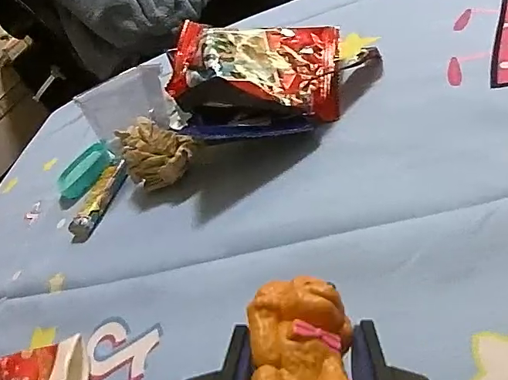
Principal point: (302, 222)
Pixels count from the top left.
Prompt: Taking the camera as the origin, where is the teal lid? Express it as x, y, z in inches along x forward, y left, z up.
Response: (14.4, 7.0, 1.8)

